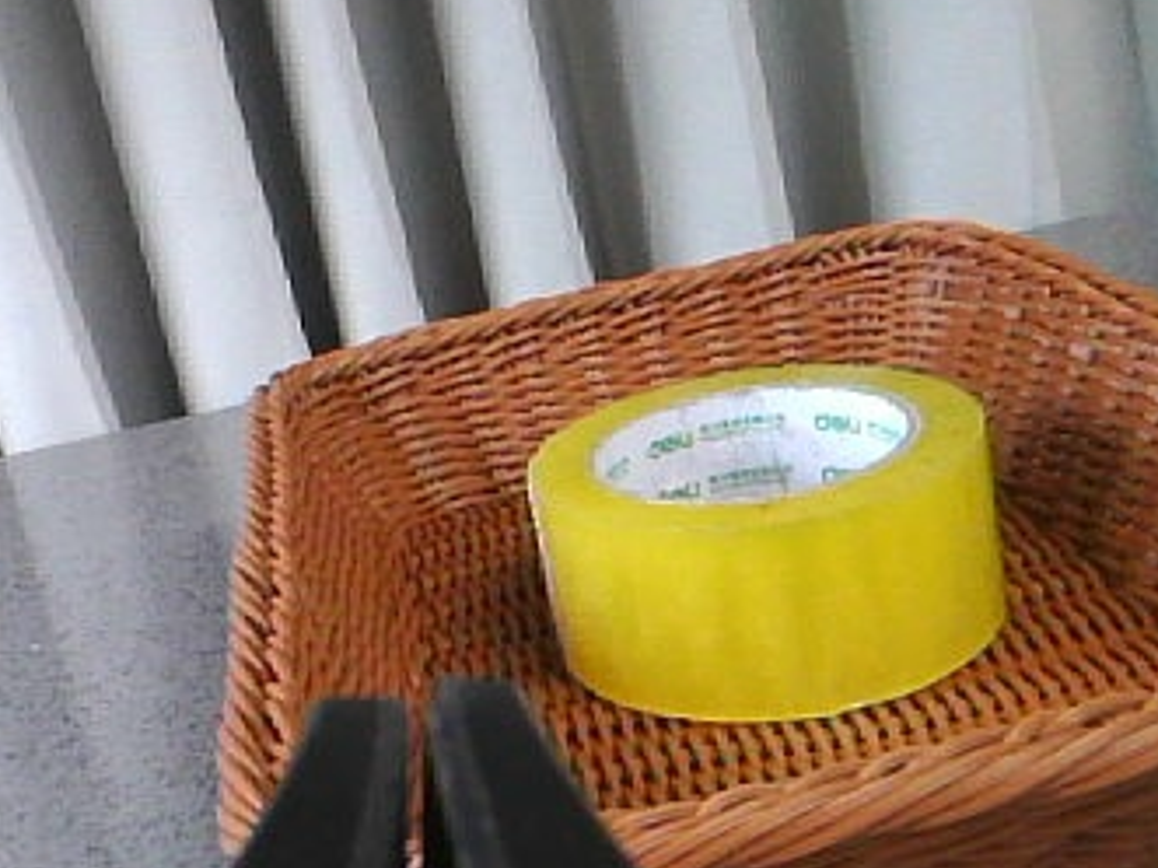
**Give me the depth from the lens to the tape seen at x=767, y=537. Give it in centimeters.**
Around 37.8 centimeters

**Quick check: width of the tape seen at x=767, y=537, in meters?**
Around 0.106 meters

